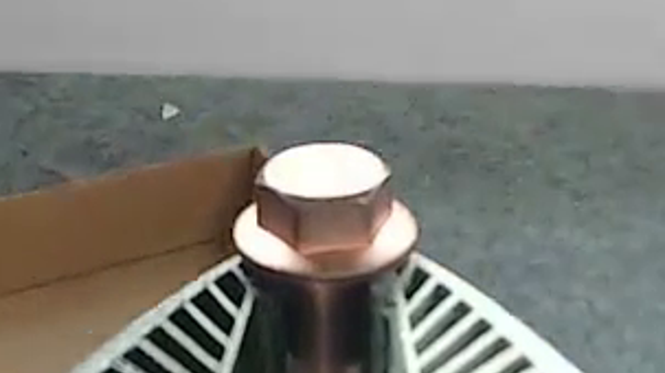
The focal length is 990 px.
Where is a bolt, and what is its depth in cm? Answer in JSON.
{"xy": [321, 222], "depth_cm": 11.6}
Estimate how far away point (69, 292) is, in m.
0.396
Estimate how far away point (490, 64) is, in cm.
57.3
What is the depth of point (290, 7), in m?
0.523
